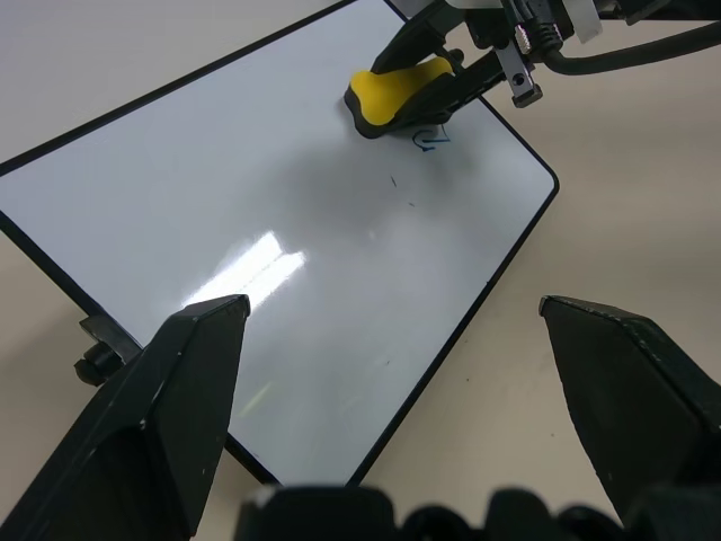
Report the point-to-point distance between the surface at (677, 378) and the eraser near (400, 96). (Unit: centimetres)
22.6
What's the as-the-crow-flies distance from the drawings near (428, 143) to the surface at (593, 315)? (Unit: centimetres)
21.4
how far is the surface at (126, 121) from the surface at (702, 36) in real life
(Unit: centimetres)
22.5
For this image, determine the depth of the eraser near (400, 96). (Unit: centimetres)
25.7
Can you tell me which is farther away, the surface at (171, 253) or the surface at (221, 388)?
surface at (171, 253)
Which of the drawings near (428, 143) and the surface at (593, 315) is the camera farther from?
drawings near (428, 143)
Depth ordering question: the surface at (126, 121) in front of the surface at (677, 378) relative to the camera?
No.
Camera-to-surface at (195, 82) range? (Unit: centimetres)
22.6
